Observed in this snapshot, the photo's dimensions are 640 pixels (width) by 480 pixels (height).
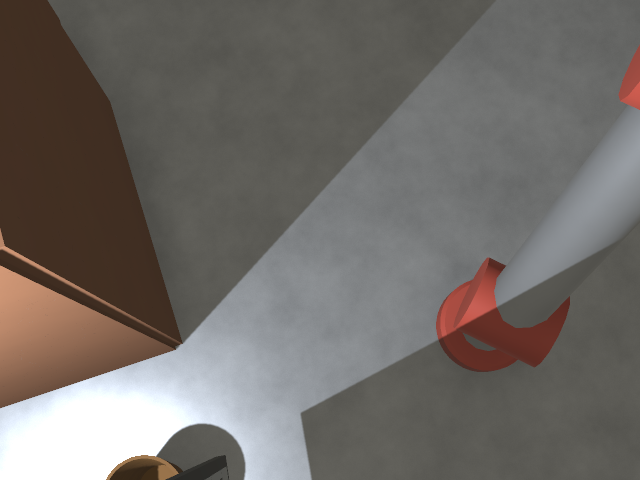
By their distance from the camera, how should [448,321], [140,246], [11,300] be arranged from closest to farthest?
[11,300], [140,246], [448,321]

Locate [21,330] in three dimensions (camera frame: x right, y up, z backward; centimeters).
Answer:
(-18.4, -5.6, -49.7)

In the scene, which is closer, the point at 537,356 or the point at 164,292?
the point at 537,356

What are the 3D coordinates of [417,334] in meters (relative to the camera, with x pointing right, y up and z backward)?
(0.100, -0.097, -0.829)

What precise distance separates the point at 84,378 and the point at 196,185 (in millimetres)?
229

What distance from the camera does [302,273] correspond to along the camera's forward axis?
2.759ft

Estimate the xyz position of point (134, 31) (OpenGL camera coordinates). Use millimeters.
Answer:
(-207, 232, -896)

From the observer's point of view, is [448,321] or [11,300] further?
[448,321]

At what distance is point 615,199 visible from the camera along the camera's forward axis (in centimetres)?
51.3

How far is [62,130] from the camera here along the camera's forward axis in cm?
55.5

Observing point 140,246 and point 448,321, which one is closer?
point 140,246

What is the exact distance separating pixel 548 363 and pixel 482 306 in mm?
194

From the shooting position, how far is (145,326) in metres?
0.65

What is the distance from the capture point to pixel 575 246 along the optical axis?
1.849 feet

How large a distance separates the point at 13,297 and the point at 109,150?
1.168 ft

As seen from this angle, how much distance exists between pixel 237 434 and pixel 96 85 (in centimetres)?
37.8

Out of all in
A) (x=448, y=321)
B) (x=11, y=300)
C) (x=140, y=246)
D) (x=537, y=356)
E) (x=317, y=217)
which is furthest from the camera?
(x=317, y=217)

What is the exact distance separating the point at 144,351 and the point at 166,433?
0.327 feet

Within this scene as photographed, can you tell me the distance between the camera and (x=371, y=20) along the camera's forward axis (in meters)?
0.90

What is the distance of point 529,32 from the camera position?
902 millimetres

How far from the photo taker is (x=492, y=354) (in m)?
0.79

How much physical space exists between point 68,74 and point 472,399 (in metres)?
0.49

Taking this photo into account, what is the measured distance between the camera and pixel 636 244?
0.85 meters
